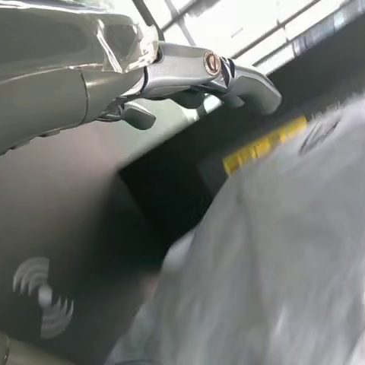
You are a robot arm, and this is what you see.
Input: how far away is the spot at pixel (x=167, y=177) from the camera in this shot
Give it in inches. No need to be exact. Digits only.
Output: 14
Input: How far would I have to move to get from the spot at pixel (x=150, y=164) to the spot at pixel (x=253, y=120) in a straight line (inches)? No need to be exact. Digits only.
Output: 5
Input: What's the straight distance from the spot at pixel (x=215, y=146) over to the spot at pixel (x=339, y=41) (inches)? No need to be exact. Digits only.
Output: 6
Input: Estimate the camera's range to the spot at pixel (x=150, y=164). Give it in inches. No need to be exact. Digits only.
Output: 15
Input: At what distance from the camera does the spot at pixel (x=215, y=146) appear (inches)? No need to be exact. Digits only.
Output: 13
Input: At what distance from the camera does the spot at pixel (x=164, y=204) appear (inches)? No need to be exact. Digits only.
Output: 15
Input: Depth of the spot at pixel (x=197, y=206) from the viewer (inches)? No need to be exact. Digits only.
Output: 14
